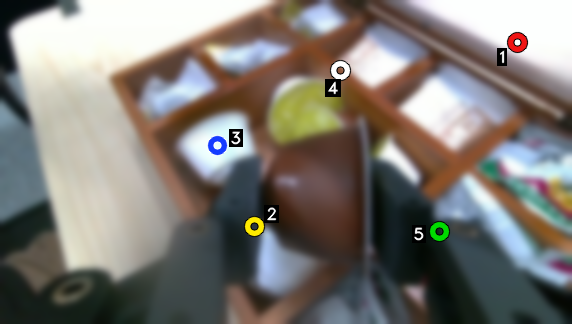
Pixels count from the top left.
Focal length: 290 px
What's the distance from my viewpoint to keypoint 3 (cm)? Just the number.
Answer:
17.5
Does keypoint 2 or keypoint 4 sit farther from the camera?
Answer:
keypoint 4
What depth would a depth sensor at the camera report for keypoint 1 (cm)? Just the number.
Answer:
16.1
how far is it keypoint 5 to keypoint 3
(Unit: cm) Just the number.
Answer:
13.4
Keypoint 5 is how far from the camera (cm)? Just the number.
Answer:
6.7
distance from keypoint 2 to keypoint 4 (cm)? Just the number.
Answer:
14.5
